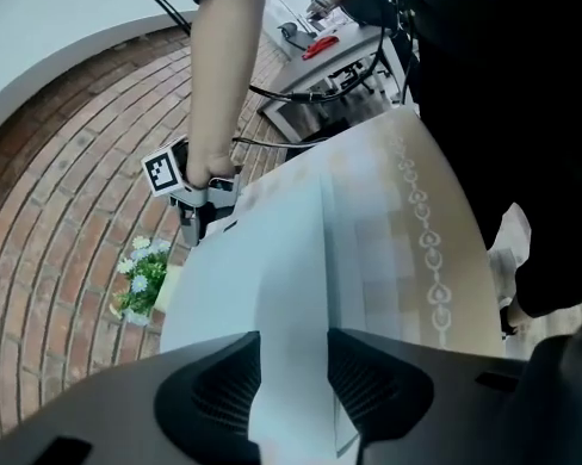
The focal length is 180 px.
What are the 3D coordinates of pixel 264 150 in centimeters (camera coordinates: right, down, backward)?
(-14.1, -43.7, -91.7)

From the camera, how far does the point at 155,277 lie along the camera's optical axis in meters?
0.324

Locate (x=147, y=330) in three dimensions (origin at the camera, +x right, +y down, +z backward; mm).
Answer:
(-372, 248, -350)

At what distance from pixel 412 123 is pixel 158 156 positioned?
0.377m

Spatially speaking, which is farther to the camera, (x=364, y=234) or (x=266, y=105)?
(x=266, y=105)

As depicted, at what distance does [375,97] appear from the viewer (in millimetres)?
1648

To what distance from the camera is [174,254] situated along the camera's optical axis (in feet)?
1.538

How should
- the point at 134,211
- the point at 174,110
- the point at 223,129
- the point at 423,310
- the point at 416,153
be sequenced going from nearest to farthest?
the point at 423,310 < the point at 416,153 < the point at 223,129 < the point at 134,211 < the point at 174,110

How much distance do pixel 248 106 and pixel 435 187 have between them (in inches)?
42.94

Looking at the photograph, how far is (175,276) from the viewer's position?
36.8 cm

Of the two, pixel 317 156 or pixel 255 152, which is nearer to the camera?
pixel 317 156

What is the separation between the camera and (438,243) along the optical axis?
0.452ft

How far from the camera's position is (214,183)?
0.281 meters

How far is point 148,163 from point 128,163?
12.45 inches

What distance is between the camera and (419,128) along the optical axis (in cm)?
20.2

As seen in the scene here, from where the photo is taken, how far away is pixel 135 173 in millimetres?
419

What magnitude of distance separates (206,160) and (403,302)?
0.306 metres

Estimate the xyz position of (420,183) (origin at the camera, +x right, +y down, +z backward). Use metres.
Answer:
(0.142, -0.057, -0.173)

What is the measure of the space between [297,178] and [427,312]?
284mm

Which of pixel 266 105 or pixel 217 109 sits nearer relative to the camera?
pixel 217 109

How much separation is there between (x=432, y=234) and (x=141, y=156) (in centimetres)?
69.9

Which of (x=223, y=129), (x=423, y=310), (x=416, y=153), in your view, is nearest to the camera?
(x=423, y=310)

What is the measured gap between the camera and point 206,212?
0.322 m
